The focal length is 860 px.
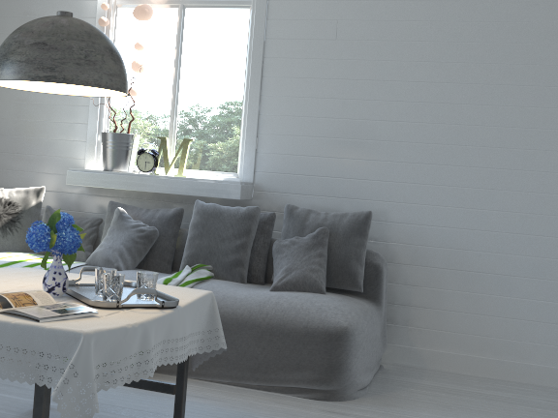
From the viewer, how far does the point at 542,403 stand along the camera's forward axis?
553 centimetres

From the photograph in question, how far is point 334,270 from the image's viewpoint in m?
5.91

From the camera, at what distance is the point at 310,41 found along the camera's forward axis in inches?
257

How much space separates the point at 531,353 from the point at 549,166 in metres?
1.30

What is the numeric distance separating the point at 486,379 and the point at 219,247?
6.73ft

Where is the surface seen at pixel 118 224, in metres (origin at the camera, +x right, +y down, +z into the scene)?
(-1.18, 0.12, 6.29)

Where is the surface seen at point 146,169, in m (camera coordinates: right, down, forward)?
(-1.03, -0.31, 6.64)

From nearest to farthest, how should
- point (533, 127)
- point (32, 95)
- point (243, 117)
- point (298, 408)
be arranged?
point (298, 408) < point (533, 127) < point (243, 117) < point (32, 95)

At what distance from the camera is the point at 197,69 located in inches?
270

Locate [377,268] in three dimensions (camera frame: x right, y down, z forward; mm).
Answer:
(669, 405, 5969)

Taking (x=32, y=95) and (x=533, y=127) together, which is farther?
(x=32, y=95)

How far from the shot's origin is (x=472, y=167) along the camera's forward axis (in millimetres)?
6215

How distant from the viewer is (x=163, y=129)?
22.8ft

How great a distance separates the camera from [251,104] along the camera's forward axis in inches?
262

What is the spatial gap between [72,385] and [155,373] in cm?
263

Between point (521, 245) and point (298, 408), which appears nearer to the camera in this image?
point (298, 408)

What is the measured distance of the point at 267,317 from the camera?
17.2 feet

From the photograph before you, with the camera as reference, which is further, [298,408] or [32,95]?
[32,95]

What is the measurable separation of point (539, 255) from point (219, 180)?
2.33 m

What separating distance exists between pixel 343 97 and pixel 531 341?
218 cm

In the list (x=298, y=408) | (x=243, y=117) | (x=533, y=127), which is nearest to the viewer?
(x=298, y=408)

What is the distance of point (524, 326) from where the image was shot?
614cm

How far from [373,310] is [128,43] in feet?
9.86
